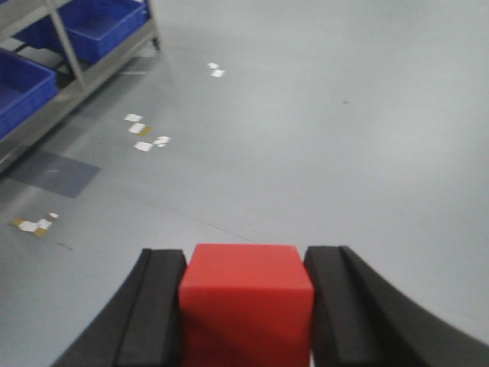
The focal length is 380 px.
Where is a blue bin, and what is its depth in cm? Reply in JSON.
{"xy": [27, 84], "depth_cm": 160.9}
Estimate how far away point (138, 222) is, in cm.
132.3
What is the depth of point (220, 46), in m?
2.11
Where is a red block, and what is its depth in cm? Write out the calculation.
Location: (247, 294)
Edges: (180, 305), (312, 305)
Span in the image = 312 - 180 = 132 px
Real span: about 3.8 cm
Depth = focal length * real span / span in the image = 380 * 3.8 / 132 = 10.9 cm
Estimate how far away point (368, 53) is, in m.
1.91
